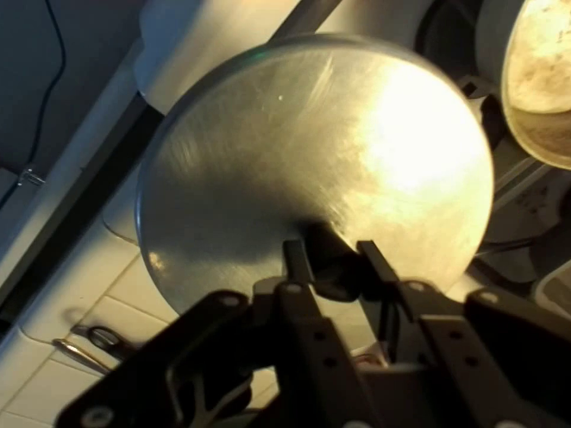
Question: Find out if point (x=360, y=335) is farther than 50 cm from the camera
Yes or no?
Answer: No

Question: Is it the case that the lid seen at (x=310, y=137) lies farther from the camera than point (x=119, y=251)? Yes or no?
Answer: No

Question: At what distance from the camera does point (x=321, y=334) appear? In centimetres, please. Round it.
Answer: 10 cm

Question: Depth reading at point (x=72, y=112)? In centimetres, please. Round it.
Answer: 118 cm

Question: Please determine how far apart point (x=72, y=112) and point (x=321, y=334) are. In centimetres, please. Round it.
Answer: 127 cm

Question: Give me the depth of point (x=385, y=402). In centimetres, please. Round it.
Answer: 9 cm

